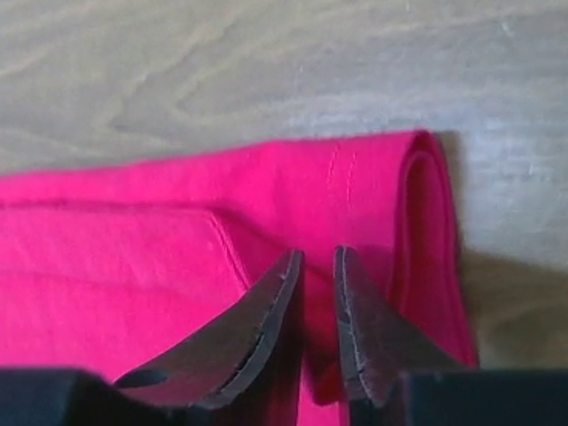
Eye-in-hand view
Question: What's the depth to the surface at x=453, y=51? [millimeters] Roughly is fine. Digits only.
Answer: 149

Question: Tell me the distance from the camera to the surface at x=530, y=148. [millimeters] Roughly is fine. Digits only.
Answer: 138

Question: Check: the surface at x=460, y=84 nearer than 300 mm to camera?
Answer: Yes.

